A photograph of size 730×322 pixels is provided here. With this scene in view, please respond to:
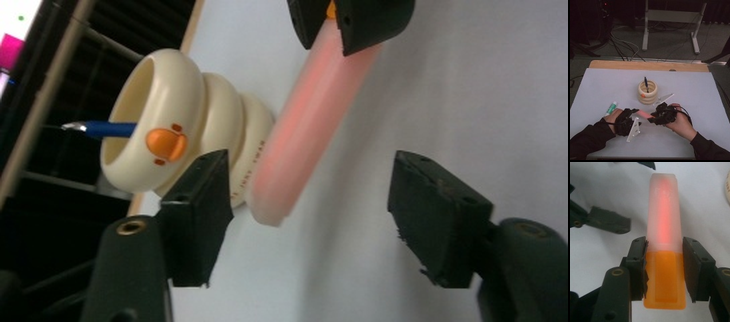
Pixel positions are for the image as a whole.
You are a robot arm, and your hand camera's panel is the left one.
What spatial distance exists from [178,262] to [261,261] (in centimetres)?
13.5

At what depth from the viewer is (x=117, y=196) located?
5.047ft

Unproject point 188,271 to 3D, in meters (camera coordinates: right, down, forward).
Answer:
(-0.026, 0.029, 0.077)

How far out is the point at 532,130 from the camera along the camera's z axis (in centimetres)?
12.1

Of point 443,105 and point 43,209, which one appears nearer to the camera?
point 443,105

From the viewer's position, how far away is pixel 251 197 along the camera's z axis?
0.403ft

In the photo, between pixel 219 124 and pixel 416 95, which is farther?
pixel 219 124

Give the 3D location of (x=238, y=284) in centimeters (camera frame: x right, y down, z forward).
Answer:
(-3.4, 9.0, 21.3)

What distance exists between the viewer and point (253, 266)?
8.18 inches

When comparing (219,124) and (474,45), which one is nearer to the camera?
(474,45)

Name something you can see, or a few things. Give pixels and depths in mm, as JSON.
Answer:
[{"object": "blue pen", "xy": [101, 128], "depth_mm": 206}]

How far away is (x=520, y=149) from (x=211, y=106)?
6.48 inches

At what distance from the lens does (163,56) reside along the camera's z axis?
0.18 metres

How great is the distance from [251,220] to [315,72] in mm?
147

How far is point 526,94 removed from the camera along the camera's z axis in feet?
0.41

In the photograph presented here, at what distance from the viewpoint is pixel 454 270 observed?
7.3 centimetres

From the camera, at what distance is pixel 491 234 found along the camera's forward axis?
67mm
